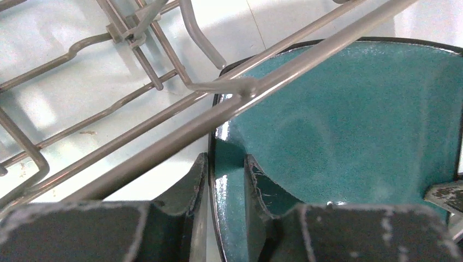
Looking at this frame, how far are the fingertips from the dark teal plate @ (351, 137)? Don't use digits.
nine centimetres
